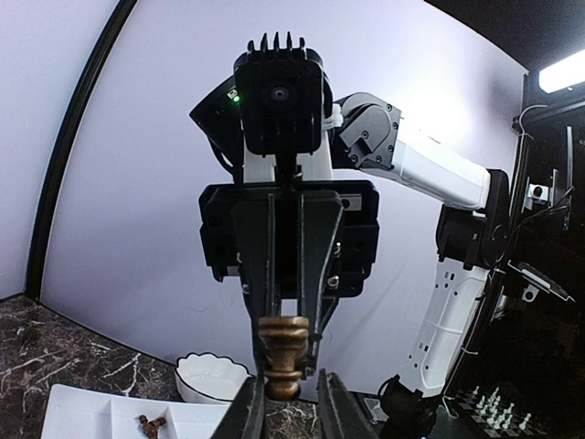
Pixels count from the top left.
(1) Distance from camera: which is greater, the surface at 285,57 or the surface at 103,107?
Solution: the surface at 103,107
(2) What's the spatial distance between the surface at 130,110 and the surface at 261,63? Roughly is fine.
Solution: about 586 millimetres
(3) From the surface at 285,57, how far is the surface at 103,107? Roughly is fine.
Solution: about 632 millimetres
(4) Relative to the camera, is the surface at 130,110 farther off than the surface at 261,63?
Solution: yes
